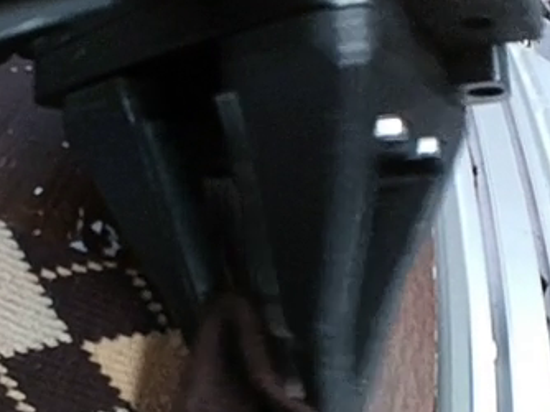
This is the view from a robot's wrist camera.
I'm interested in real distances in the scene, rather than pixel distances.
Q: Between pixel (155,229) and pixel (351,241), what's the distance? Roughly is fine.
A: around 4 cm
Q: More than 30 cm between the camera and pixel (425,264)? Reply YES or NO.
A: NO
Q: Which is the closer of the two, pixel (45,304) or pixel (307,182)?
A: pixel (307,182)
